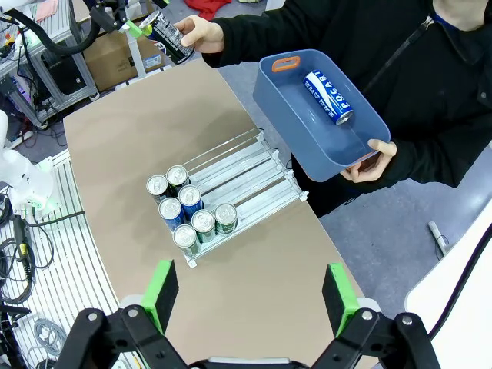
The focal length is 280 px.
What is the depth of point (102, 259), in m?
0.68
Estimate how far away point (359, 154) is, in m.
0.59
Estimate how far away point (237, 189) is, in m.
0.78
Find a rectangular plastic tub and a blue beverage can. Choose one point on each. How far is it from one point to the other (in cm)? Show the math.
Rectangular plastic tub: at (340, 144), depth ~ 59.6 cm
Blue beverage can: at (171, 211), depth ~ 60.1 cm
Offset in the image plane ~ 41.1 cm
Depth offset = 60.1 - 59.6 = 0.5 cm
Total distance = sqrt(offset in the image plane**2 + depth offset**2) = sqrt(41.1**2 + 0.5**2) = 41.1 cm
